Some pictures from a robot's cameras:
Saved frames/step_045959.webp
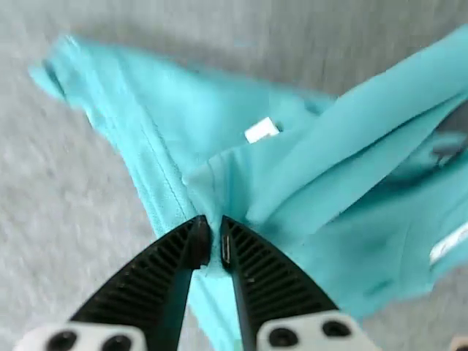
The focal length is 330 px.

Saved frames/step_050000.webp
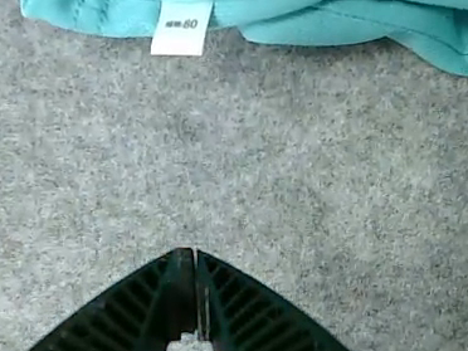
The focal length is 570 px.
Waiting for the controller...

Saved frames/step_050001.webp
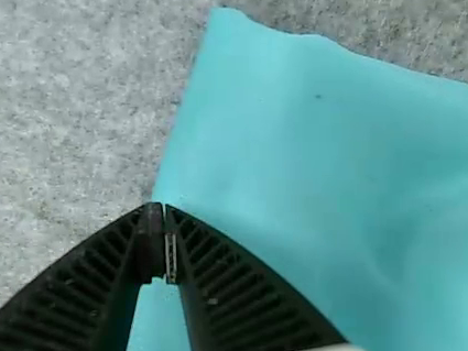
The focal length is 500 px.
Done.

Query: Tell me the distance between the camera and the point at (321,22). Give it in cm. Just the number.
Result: 15.3
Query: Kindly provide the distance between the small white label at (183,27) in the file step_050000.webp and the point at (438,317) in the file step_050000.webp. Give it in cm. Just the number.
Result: 13.4
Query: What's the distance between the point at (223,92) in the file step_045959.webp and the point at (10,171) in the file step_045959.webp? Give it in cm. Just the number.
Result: 14.6
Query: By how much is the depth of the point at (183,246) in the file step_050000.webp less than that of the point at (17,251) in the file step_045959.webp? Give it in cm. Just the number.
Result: 3.9
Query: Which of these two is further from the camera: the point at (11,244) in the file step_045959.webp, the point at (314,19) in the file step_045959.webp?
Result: point at (11,244) in the file step_045959.webp
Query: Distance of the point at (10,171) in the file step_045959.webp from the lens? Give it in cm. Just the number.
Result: 21.2
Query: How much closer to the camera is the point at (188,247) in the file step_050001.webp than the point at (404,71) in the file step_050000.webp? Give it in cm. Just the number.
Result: 6.0
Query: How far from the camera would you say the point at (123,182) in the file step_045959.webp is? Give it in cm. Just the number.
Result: 21.4
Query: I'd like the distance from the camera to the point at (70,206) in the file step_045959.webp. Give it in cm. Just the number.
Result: 22.1
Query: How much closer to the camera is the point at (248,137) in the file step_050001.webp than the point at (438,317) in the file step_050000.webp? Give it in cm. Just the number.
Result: 6.0
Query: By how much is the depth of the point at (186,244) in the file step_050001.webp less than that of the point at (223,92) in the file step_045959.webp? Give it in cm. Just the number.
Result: 6.3
